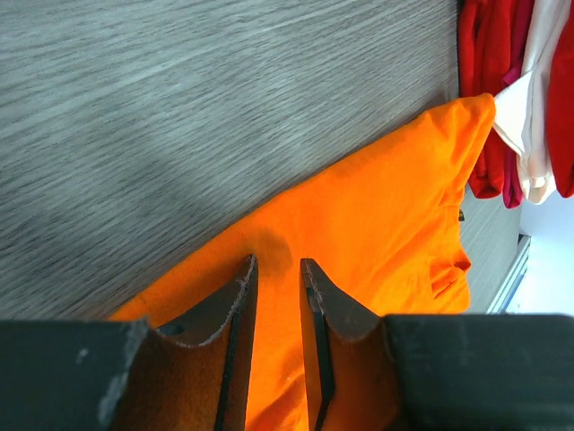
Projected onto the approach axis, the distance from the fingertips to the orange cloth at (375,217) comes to 0.042 metres.
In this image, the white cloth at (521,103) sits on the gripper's right.
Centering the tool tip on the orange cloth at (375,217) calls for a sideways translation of 0.052 metres to the right.
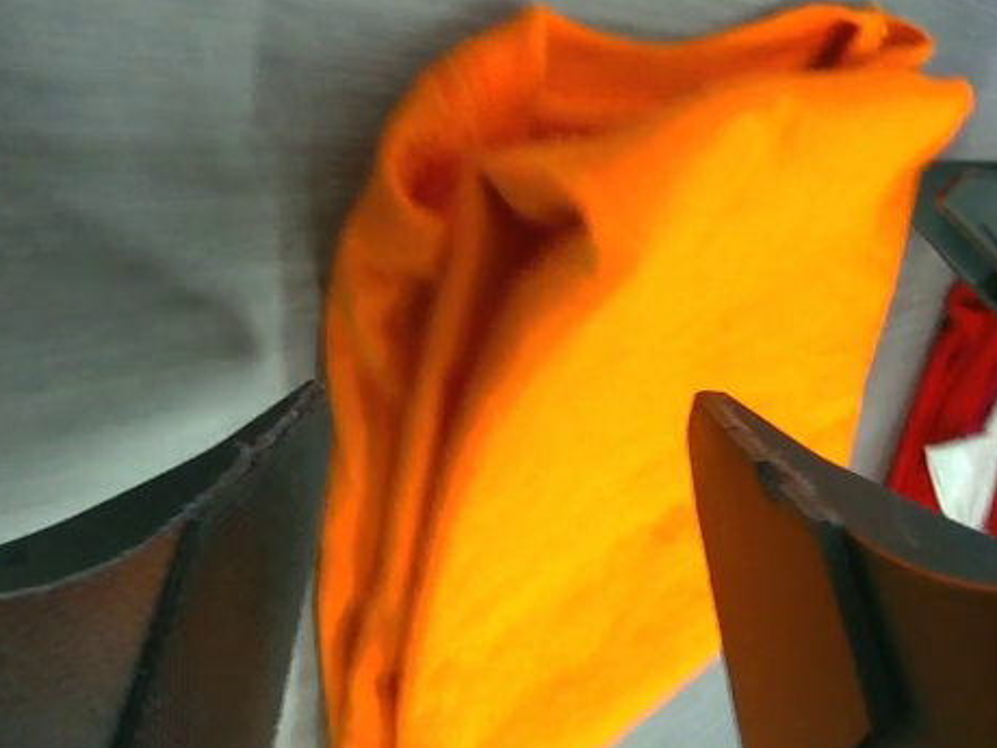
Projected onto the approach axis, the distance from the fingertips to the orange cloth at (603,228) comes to 0.028 metres.
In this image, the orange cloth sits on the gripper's right.
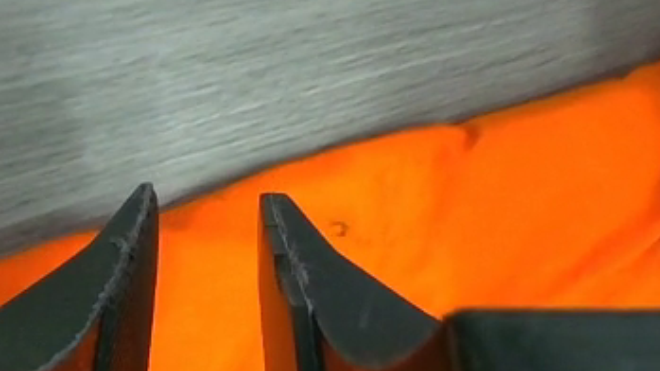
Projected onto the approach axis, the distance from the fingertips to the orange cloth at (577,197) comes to 0.059 metres.
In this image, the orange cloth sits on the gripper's right.
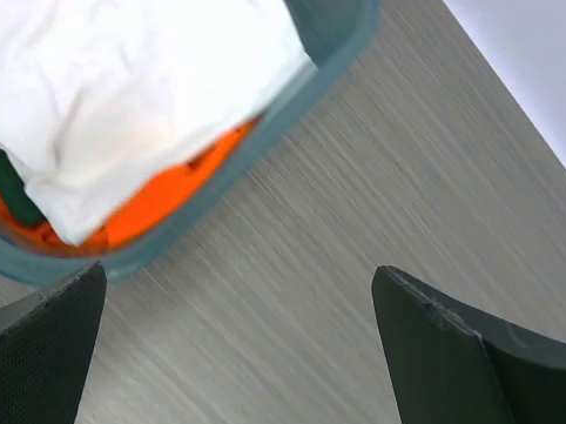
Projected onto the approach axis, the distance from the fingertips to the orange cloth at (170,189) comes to 0.120 metres.
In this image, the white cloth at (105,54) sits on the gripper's left.
